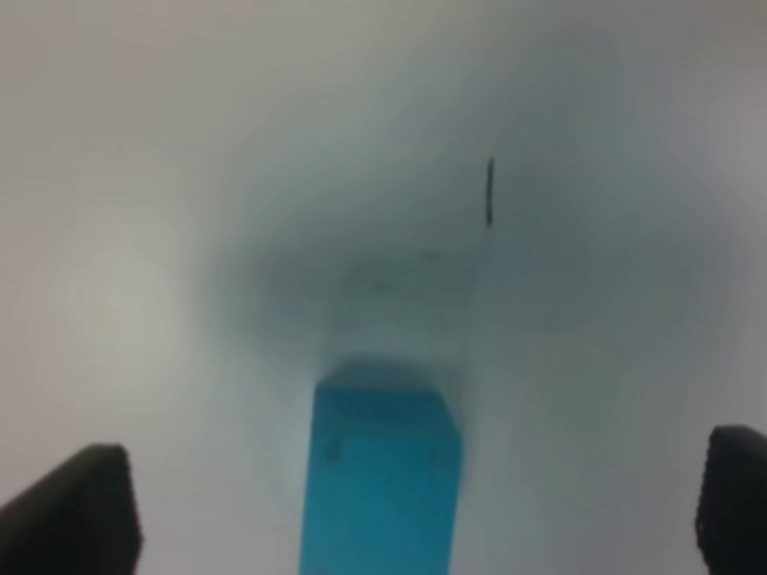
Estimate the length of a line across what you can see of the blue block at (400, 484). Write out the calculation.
Physical size ≈ 3.8 cm
Edges: (309, 478), (458, 488)
Size in pixels = sqrt((458 - 309)^2 + (488 - 478)^2) = 149 px
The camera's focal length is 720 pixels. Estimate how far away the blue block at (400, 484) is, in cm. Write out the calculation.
Depth = focal length * physical size / size in pixels = 720 * 3.8 / 149 = 18.4 cm
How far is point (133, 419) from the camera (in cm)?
21.3
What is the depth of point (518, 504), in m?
0.224
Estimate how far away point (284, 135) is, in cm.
20.6
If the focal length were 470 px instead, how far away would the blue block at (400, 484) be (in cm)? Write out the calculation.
Depth = focal length * physical size / size in pixels = 470 * 3.8 / 149 = 12.0 cm
